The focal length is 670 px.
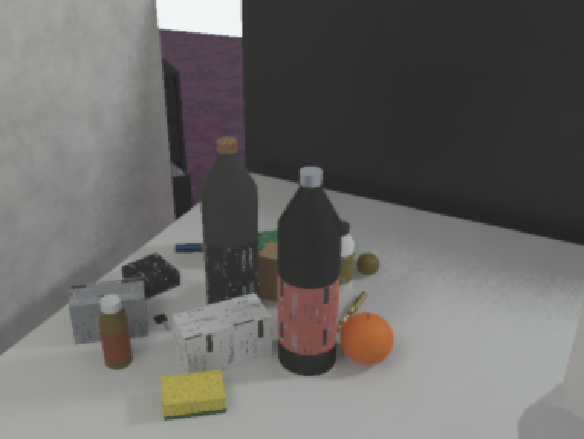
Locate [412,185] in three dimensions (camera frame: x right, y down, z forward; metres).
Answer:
(0.255, -0.073, 1.473)

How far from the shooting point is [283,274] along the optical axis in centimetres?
93.0

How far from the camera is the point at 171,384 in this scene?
3.048ft

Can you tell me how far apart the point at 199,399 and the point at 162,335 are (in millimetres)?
189

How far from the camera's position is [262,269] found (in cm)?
113.0

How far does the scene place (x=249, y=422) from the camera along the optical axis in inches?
35.98

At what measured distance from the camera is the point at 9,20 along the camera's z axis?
3.761 feet

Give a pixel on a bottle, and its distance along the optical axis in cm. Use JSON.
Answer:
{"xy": [115, 334], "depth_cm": 96.3}

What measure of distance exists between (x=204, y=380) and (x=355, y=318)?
0.785ft

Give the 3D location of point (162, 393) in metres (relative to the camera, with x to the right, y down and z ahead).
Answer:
(-0.177, 0.240, 0.913)

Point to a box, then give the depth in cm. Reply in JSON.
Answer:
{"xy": [90, 309], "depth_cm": 101.6}

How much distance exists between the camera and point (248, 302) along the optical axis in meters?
1.02

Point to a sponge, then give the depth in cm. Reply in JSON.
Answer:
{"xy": [193, 395], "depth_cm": 91.3}

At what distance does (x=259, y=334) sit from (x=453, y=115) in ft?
2.10

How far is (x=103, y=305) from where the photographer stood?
0.95m

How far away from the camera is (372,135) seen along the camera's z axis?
1.46 meters
